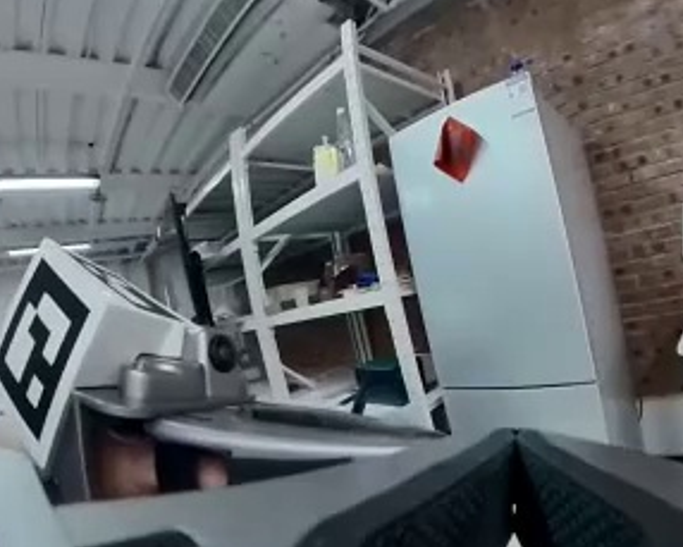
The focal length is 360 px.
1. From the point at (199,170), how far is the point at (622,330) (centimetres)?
423.1 cm
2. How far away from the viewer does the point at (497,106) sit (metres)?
0.866 m
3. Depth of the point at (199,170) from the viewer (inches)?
162.9 in
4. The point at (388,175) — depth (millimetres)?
1252 mm
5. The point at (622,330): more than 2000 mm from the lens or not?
no
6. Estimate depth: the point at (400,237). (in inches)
84.1 in
